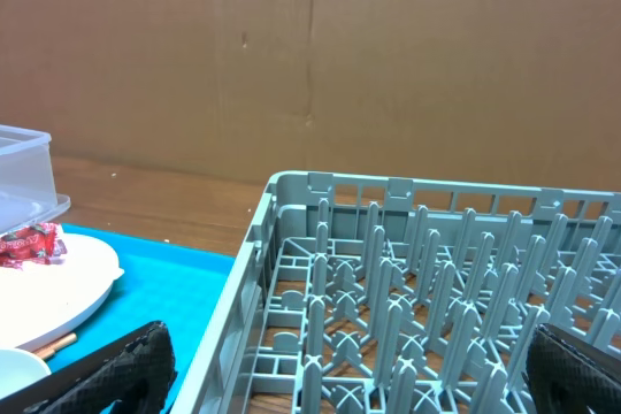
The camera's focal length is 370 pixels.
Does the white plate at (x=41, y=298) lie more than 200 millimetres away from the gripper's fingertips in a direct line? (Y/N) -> Y.
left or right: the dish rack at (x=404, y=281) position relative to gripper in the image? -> Right.
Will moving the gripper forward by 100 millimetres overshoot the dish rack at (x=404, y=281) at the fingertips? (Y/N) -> N.
